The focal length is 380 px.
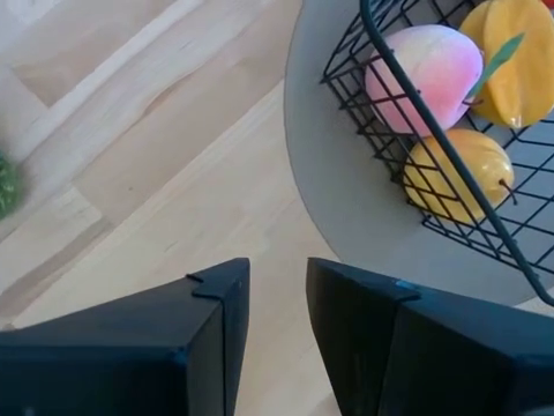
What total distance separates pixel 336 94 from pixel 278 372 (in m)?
0.239

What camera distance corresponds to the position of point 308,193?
31.3 centimetres

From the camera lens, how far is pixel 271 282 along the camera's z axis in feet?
1.022

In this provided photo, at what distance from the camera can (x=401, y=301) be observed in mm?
63

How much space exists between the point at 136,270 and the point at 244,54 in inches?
7.32

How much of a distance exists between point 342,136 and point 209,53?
125mm

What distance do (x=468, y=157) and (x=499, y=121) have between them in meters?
0.075

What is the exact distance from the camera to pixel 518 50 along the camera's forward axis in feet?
0.927

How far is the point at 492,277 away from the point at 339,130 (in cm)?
20.7

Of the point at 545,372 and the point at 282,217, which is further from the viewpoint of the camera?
the point at 282,217

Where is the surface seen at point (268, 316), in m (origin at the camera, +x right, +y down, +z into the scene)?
(-0.008, 0.091, 0.314)

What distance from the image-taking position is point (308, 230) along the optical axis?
1.038 feet

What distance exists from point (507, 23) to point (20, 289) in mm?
404

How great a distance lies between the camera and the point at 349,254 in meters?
0.328

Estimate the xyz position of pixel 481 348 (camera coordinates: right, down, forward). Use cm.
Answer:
(2.4, 1.7, 4.6)

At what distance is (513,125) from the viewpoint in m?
0.315

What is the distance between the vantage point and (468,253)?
0.360 metres

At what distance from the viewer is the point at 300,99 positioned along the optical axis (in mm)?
303

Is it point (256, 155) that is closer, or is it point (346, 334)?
point (346, 334)

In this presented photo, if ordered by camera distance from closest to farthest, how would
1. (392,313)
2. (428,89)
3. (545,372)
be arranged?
(545,372), (392,313), (428,89)

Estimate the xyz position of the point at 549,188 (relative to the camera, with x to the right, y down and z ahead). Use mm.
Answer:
(256, -18, 372)

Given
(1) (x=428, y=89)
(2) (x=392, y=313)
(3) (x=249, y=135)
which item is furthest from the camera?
(3) (x=249, y=135)
